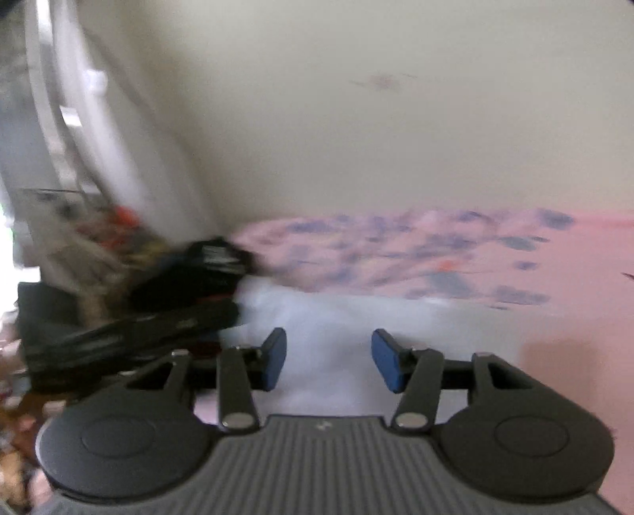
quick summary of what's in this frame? A gripper with blue-tipped fingers faces a white cloth-like item on a pink floral fabric surface, with a blurry pile of dark and mixed items on the left and a plain pale wall behind.
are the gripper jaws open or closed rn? The jaws are open, with a clear gap between the blue tips.
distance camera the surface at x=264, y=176 Roughly 0.597 metres
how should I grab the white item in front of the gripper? Pinch a raised fold gently and lift slowly.
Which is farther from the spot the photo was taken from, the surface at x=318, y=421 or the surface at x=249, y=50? The surface at x=249, y=50
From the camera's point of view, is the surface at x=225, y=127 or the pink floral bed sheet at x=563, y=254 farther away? The surface at x=225, y=127
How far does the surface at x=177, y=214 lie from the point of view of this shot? Roughly 0.701 metres
